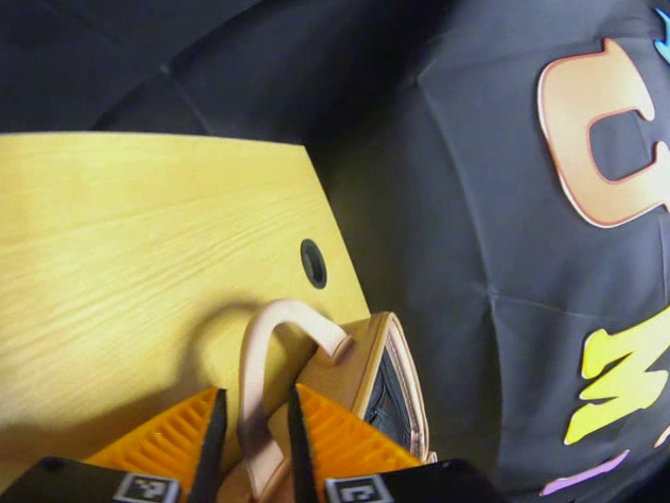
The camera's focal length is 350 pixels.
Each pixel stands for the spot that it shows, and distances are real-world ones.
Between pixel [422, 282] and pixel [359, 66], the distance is 333 mm.
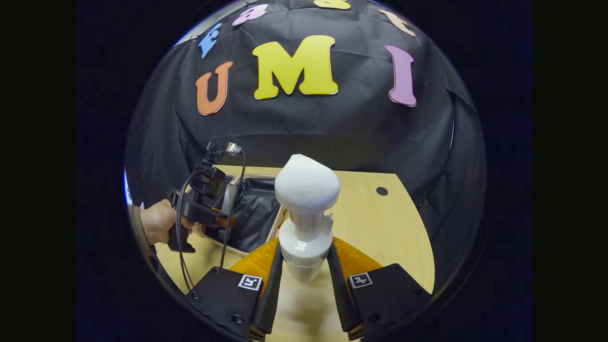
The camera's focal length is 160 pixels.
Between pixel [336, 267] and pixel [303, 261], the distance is 30 mm.
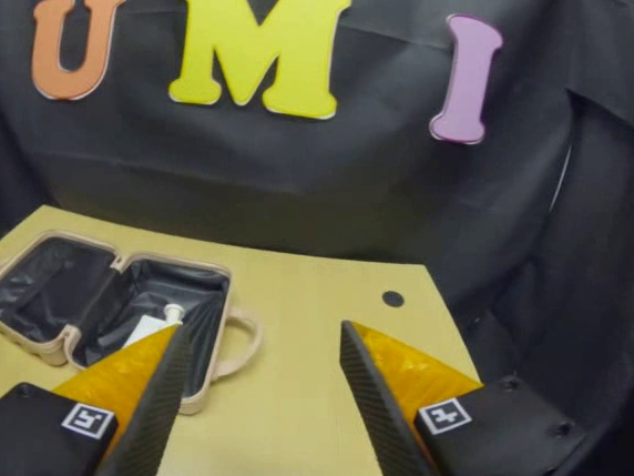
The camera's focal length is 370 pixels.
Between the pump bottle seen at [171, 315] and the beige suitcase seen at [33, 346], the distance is 270 mm.
